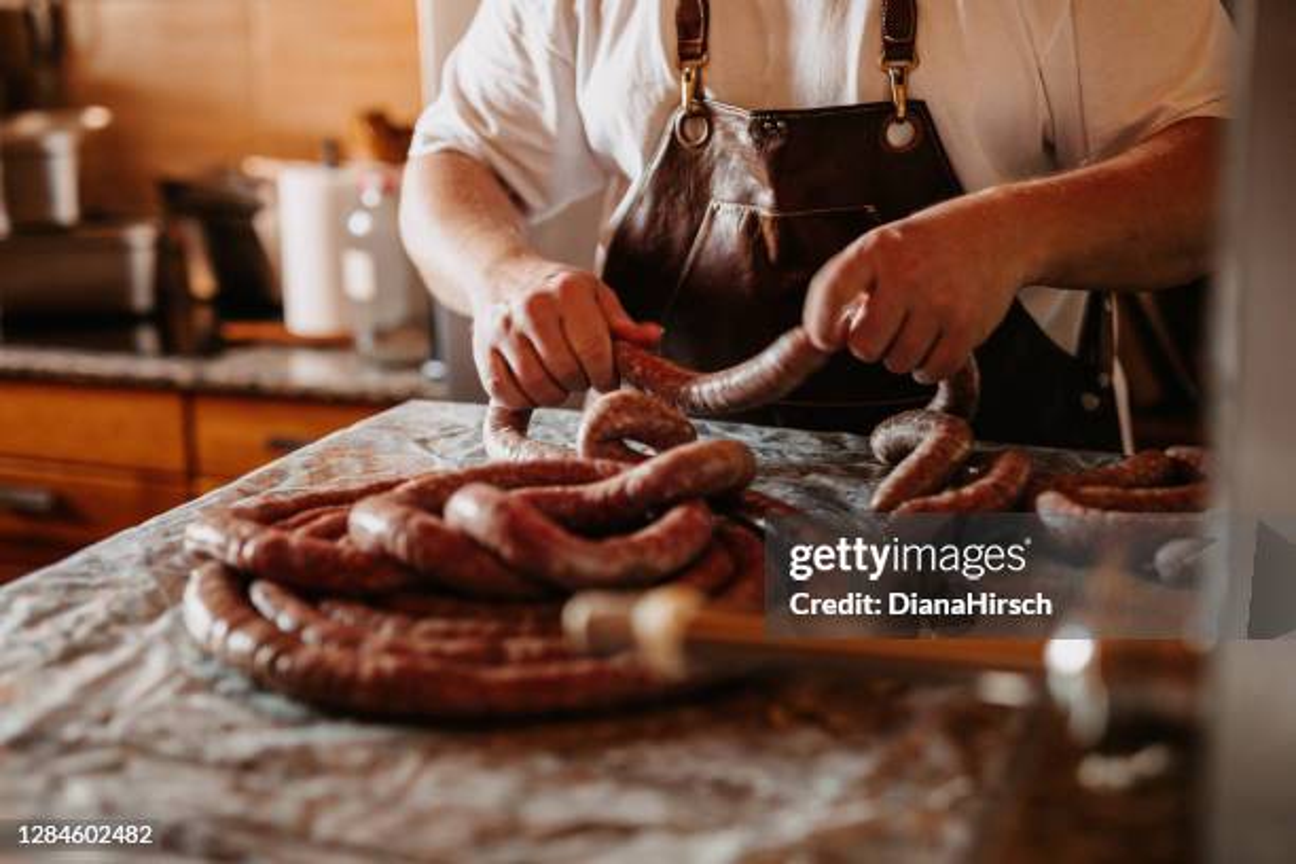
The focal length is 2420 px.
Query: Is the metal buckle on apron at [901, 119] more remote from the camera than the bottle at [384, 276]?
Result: No.
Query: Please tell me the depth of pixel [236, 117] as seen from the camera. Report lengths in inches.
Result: Close to 123.8 inches.
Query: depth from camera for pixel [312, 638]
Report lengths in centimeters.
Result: 132.9 centimeters, roughly.
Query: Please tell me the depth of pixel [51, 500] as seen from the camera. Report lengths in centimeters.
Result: Its depth is about 270.5 centimeters.
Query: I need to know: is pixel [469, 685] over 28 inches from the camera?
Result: Yes.
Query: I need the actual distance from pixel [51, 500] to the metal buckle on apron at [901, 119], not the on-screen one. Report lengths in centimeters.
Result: ~124.9 centimeters
